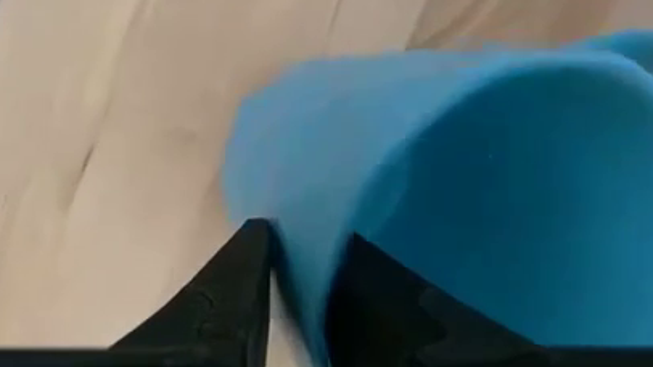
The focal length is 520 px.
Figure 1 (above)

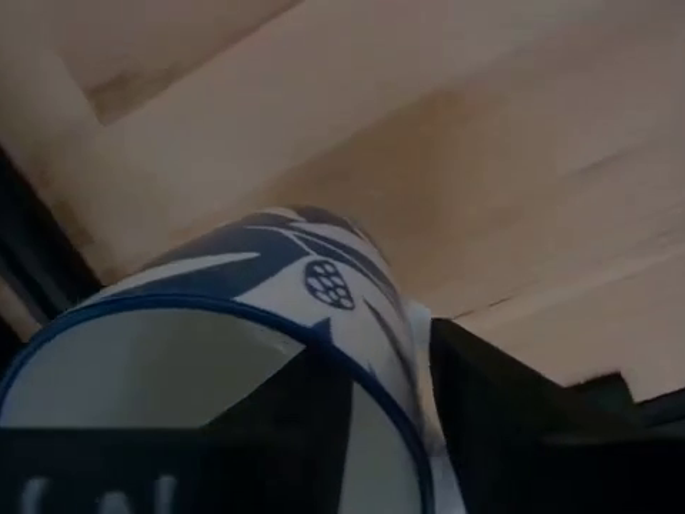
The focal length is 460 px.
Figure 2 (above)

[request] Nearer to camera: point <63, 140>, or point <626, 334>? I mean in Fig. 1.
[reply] point <626, 334>
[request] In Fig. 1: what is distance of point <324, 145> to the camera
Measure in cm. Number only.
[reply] 10.6
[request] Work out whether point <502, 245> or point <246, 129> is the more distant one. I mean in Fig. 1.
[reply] point <246, 129>
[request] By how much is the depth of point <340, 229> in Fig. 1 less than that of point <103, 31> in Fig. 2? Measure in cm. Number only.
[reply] 7.2
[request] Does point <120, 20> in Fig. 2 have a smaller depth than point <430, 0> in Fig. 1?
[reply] yes
